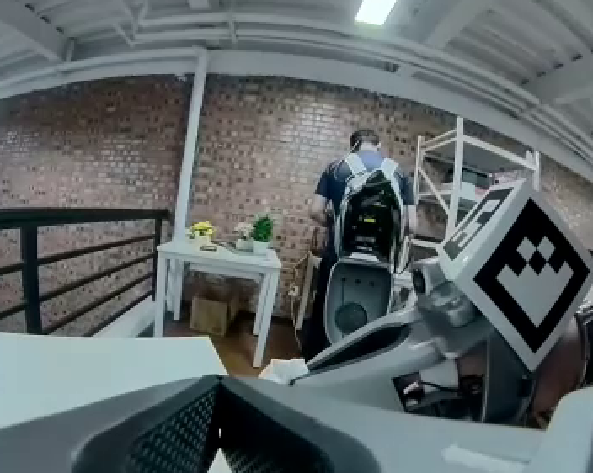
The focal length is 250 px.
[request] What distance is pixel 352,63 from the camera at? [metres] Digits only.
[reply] 2.4
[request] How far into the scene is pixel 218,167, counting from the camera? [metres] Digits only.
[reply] 2.3
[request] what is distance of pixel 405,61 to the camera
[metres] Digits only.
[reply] 2.2
